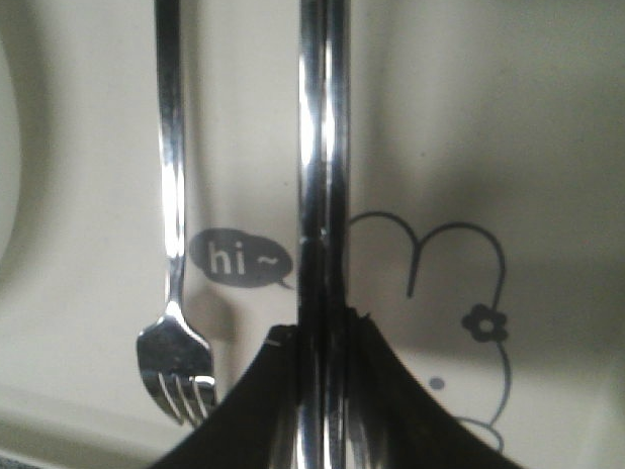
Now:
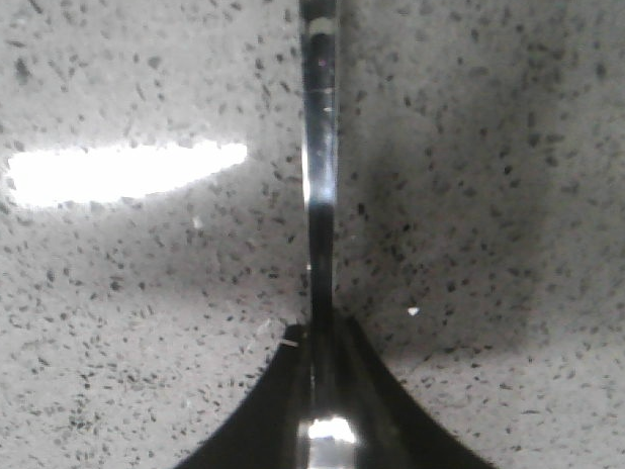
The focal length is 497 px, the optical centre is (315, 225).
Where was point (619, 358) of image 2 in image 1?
out of view
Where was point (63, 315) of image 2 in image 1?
out of view
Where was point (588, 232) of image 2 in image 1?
out of view
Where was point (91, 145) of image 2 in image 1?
out of view
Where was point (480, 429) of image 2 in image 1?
out of view
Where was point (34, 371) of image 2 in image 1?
out of view
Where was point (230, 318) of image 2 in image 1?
out of view
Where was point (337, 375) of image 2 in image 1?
on the gripper
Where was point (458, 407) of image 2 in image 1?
out of view
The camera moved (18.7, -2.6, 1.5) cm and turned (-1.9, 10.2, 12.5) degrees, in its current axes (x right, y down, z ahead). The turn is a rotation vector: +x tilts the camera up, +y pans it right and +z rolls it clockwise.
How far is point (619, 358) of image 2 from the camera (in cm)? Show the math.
In image 1: out of view, so can't triangulate
Depth by eye ≈ 13.6 cm
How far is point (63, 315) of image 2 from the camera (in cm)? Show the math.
In image 1: out of view, so can't triangulate
Depth by eye ≈ 12.8 cm
